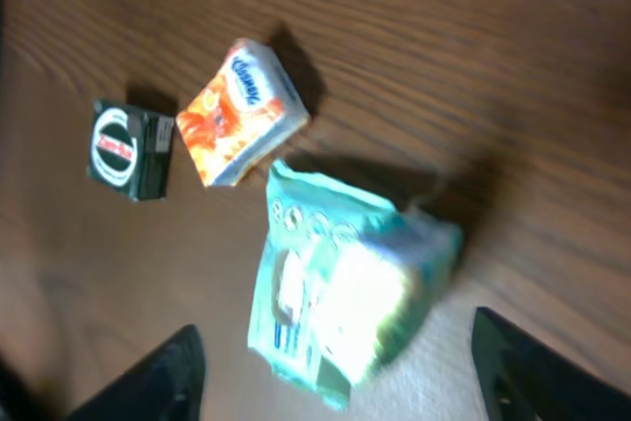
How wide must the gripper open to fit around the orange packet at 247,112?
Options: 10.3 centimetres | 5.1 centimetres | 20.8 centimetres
5.1 centimetres
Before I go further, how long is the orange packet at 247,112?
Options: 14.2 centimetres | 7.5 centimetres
7.5 centimetres
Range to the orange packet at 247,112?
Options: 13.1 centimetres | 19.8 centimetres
19.8 centimetres
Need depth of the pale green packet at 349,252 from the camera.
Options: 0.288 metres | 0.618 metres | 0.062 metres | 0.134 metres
0.134 metres
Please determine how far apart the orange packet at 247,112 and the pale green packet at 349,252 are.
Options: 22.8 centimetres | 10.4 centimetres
10.4 centimetres
